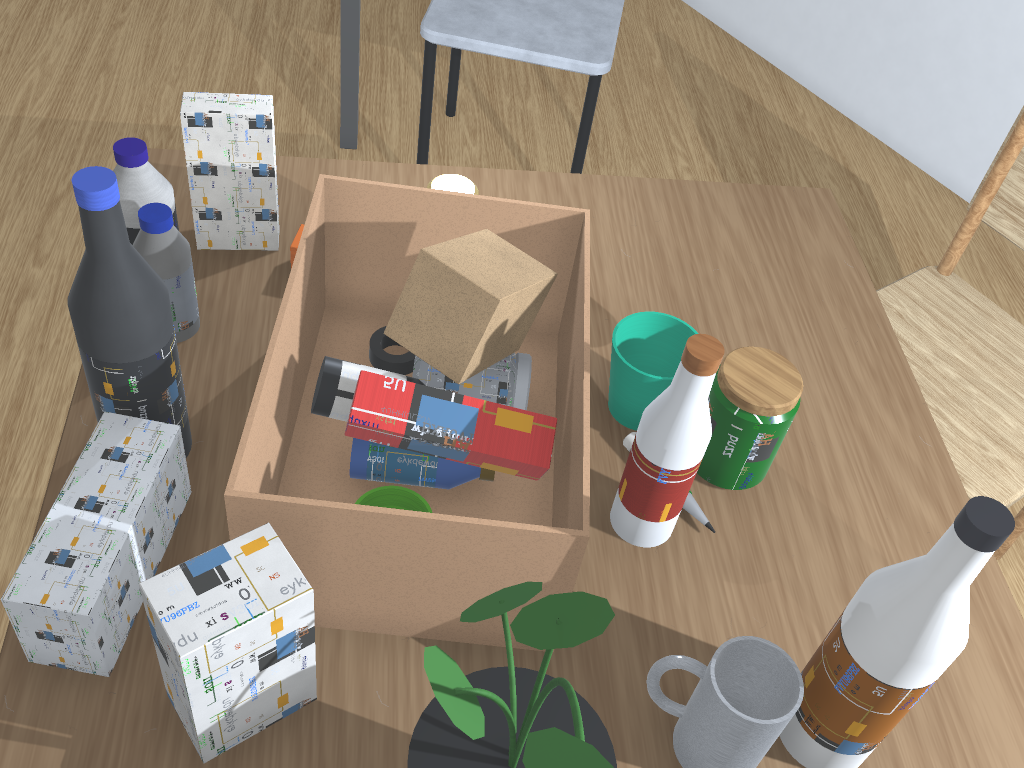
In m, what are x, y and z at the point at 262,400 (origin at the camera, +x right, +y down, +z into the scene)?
(-0.193, 0.013, 0.810)

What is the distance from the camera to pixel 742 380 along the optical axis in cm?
94.0

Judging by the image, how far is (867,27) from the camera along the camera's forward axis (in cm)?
301.4

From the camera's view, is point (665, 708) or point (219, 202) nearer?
point (665, 708)

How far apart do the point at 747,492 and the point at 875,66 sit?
7.931 feet

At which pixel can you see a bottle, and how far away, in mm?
(668, 449), 855 mm

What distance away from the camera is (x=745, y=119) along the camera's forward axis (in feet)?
10.186

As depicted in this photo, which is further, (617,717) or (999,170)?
(999,170)

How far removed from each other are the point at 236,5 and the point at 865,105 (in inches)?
75.63

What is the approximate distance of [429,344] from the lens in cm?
89.2

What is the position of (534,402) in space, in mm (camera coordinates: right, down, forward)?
(23, 19, 1055)

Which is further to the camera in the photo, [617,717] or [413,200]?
[413,200]

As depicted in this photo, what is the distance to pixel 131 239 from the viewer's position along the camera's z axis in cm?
101.7

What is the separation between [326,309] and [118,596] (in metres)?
0.408

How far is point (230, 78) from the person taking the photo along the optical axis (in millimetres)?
2918

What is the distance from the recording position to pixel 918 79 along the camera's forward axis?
2941 mm

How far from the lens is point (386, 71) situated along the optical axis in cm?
304.0

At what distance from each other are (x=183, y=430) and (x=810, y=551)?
1.919ft
